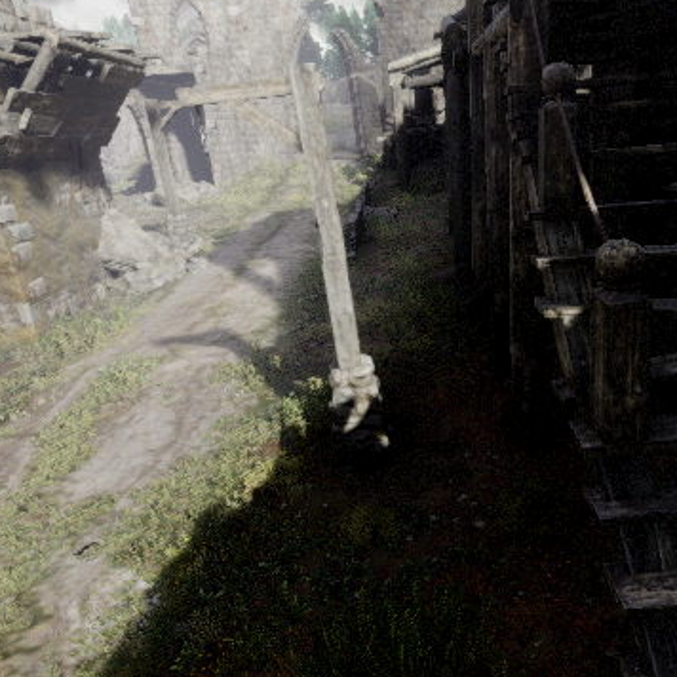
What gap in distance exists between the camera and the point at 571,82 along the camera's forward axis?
15.8ft

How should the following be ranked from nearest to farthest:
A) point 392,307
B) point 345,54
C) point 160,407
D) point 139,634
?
point 139,634 → point 160,407 → point 392,307 → point 345,54

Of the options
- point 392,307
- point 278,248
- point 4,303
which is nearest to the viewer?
point 392,307

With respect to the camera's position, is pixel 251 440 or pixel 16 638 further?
pixel 251 440

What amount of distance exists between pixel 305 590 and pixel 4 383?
8.94m

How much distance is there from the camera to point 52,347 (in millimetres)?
14019

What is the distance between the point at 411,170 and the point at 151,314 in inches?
725

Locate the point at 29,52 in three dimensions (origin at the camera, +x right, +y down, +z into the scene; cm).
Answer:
(-647, -618, 1430)

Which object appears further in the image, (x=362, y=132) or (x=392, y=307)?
(x=362, y=132)

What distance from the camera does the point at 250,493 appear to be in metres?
7.76

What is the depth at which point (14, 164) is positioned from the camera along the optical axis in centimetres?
1496

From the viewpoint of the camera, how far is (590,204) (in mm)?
4112

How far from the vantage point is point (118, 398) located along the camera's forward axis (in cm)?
1114

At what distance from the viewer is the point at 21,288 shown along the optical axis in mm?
14717

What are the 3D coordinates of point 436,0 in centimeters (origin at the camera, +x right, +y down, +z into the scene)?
(559, -1869, 3308)

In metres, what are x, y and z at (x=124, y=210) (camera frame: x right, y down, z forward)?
(-10.09, -6.31, 31.74)

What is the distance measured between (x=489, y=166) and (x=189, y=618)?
22.6 ft

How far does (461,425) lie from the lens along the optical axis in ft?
27.7

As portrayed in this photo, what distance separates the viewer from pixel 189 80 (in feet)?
115

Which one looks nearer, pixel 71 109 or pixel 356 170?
pixel 71 109

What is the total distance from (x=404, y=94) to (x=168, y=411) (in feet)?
67.8

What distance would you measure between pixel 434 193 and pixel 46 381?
1690 cm

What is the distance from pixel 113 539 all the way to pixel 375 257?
11912mm
